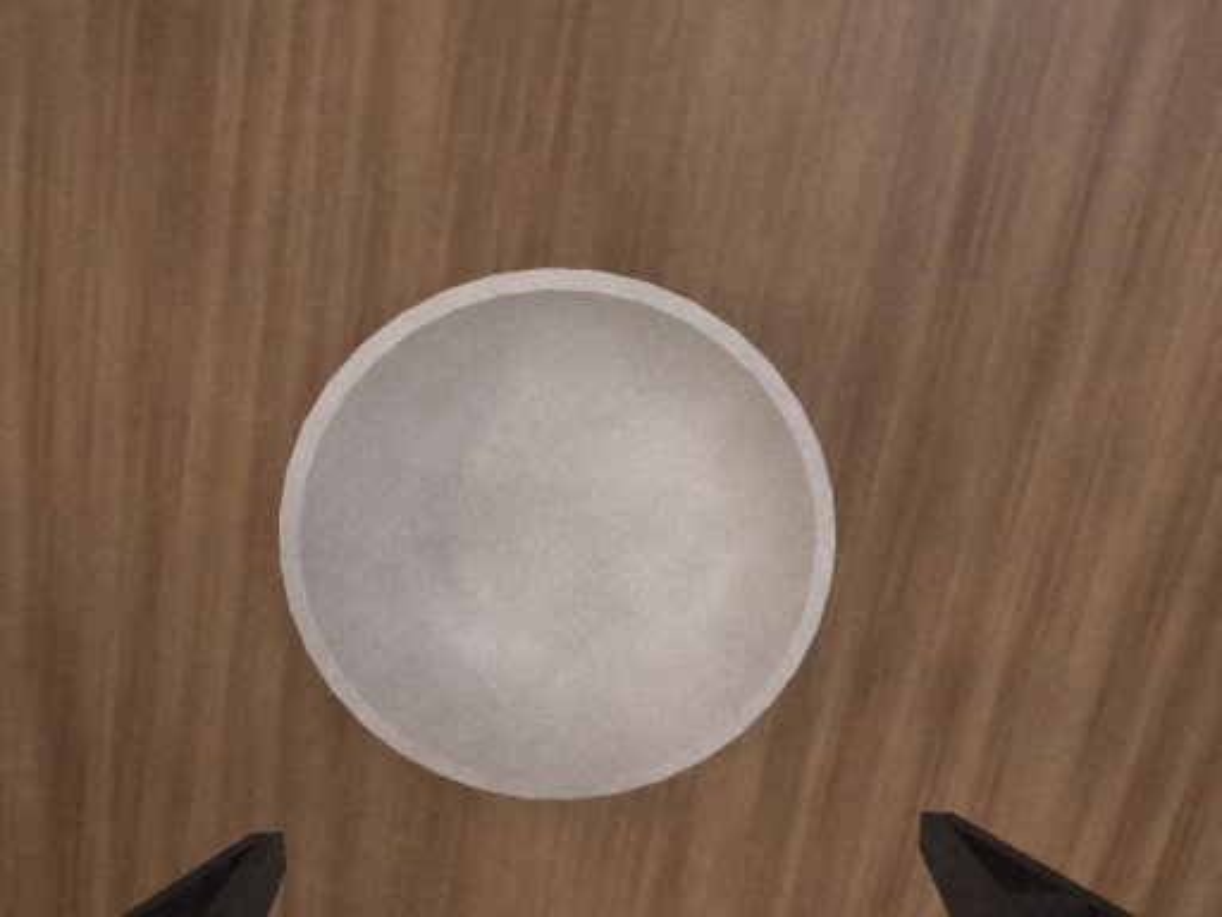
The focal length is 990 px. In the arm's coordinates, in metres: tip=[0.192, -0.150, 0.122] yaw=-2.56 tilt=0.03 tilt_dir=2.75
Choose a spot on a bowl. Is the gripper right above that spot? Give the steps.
Bowl: at (557, 533)
Where the gripper would land: (592, 600)
Offset right in the picture ≈ -0.005 m
Offset up in the picture ≈ 0.012 m
Picture right, in the arm's axes = (cos(yaw), sin(yaw)) = (cos(-2.56), sin(-2.56)) = (-0.836, -0.549)
Picture up, in the arm's axes = (-sin(yaw), cos(yaw)) = (0.549, -0.836)
Move = offset right * picture right + offset up * picture up = -0.005 * (-0.836, -0.549) + 0.012 * (0.549, -0.836) = (0.011, -0.007) m
New position = tip + move = (0.192, -0.150) + (0.011, -0.007) = (0.203, -0.157) m
Length of the move = sqrt(0.011^2 + (-0.007)^2) = 0.013 m
Lined up (within 0.02 m)? 0.013 < 0.02, so yes
